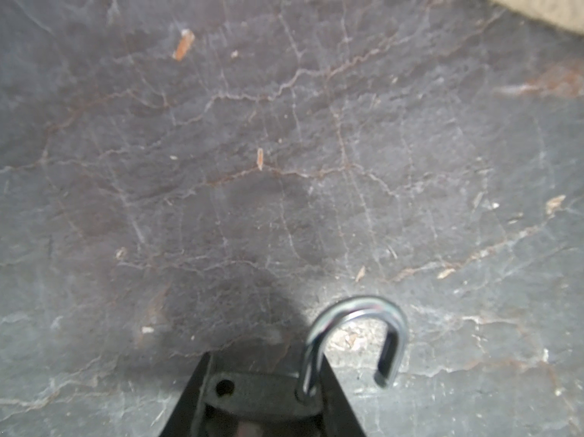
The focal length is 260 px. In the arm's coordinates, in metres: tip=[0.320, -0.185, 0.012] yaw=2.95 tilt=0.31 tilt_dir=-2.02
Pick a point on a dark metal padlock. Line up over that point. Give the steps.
Dark metal padlock: pixel (243, 415)
Where the gripper would land: (256, 363)
Gap right in the image ≈ -0.006 m
Gap up in the image ≈ 0.010 m (measured in the arm's xy plane; from this camera angle, the point appears below the landing spot)
Image right, in the arm's axes = (cos(yaw), sin(yaw)) = (cos(2.95), sin(2.95)) = (-0.982, 0.190)
Image up, in the arm's axes = (-sin(yaw), cos(yaw)) = (-0.190, -0.982)
Move = gap right × image right + gap up × image up = -0.006 × (-0.982, 0.190) + 0.010 × (-0.190, -0.982) = (0.004, -0.011) m
New position = tip + move = (0.320, -0.185) + (0.004, -0.011) = (0.324, -0.196) m
Distance to move = √(0.004² + (-0.011)²) = 0.012 m
Lined up to begin with (within 0.02 m)? 0.012 < 0.02, so yes
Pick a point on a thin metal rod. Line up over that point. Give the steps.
Thin metal rod: pixel (391, 356)
Where the gripper would land: (256, 363)
Gap right in the image ≈ 0.052 m
Gap up in the image ≈ 0.001 m
Image right, in the arm's axes = (cos(yaw), sin(yaw)) = (cos(2.95), sin(2.95)) = (-0.982, 0.190)
Image up, in the arm's axes = (-sin(yaw), cos(yaw)) = (-0.190, -0.982)
Move = gap right × image right + gap up × image up = 0.052 × (-0.982, 0.190) + 0.001 × (-0.190, -0.982) = (-0.051, 0.009) m
New position = tip + move = (0.320, -0.185) + (-0.051, 0.009) = (0.269, -0.176) m
Distance to move = √((-0.051)² + 0.009²) = 0.052 m
Lined up to begin with (within 0.02 m)? 0.052 ≥ 0.02, so no
